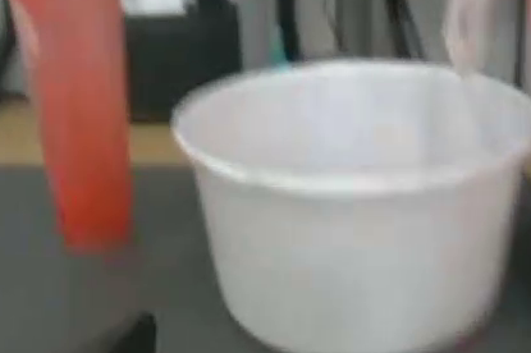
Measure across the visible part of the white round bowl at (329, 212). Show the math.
Real size ≈ 18.2 cm
Edges: (202, 212), (515, 212)
Size in pixels = 515 - 202 = 313 px
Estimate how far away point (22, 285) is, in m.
0.428
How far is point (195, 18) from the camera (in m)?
0.751
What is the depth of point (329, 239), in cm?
32.1
